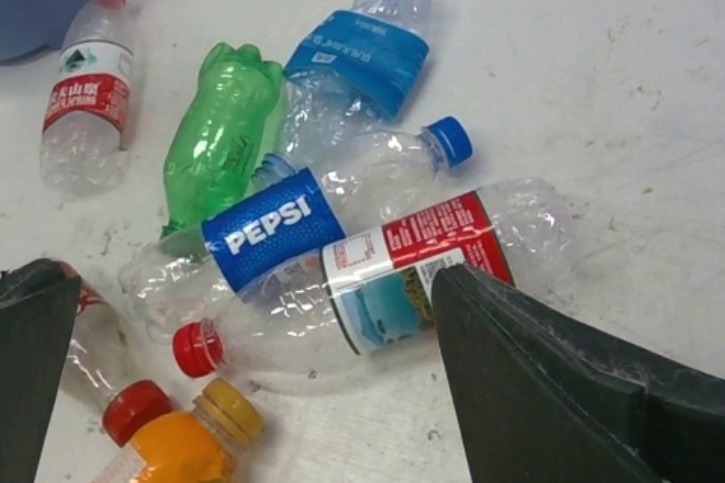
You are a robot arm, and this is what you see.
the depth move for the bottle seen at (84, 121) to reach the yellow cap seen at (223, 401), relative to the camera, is closer
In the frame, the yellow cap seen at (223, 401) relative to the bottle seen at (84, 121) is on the right.
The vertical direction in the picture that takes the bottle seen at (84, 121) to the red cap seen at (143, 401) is down.
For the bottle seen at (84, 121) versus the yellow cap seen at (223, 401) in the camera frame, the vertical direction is up.
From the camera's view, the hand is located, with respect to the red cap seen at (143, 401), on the right.
